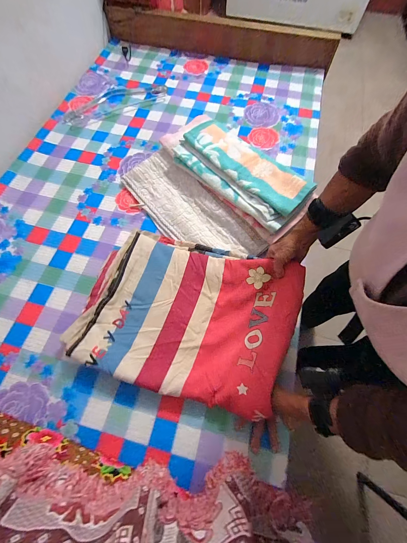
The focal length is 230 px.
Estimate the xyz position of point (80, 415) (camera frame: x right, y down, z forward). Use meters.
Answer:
(-0.270, 0.315, 0.513)

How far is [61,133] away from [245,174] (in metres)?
0.69

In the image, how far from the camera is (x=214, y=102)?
94.6cm

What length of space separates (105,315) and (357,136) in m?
2.44

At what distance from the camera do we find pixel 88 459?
1.487 feet

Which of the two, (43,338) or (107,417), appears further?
(43,338)

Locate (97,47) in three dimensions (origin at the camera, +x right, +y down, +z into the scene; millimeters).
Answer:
(-494, -1043, 1092)

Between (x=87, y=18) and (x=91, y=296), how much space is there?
1.17 m

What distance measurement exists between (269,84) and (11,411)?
4.535 ft

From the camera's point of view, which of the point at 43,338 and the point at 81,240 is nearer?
the point at 43,338

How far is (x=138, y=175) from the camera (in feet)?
2.46

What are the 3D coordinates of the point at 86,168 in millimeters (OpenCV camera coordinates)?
(-395, -348, 792)

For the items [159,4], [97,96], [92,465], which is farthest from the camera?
[159,4]

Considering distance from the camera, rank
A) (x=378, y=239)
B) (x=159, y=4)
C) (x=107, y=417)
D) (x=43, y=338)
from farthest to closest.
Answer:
1. (x=159, y=4)
2. (x=43, y=338)
3. (x=107, y=417)
4. (x=378, y=239)

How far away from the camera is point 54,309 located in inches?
23.89

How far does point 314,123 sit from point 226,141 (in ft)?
1.36

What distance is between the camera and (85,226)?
0.71m

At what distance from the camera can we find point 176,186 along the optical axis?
746 millimetres

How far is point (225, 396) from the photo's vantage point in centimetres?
48.7

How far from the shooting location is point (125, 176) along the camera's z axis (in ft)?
2.47

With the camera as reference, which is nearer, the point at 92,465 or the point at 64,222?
the point at 92,465

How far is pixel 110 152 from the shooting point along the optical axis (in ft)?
2.69

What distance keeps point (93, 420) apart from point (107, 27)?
1516 millimetres
